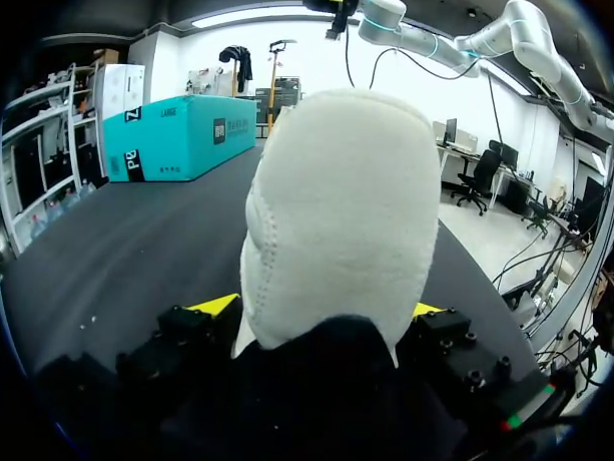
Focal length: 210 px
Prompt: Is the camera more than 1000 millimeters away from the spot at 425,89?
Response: Yes.

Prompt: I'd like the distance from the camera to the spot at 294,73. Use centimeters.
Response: 238.3 centimeters.

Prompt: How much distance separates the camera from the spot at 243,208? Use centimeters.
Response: 25.0 centimeters.

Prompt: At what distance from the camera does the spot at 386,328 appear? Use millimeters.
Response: 65 millimeters.

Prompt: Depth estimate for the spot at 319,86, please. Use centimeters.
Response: 248.4 centimeters.

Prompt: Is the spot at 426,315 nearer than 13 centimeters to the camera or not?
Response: Yes.

